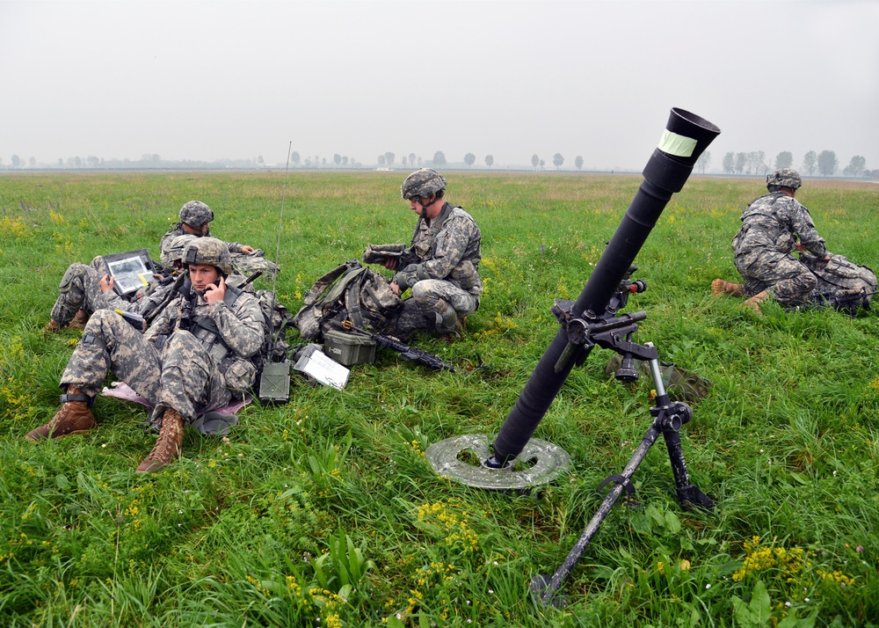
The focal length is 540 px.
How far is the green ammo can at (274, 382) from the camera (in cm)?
473.4
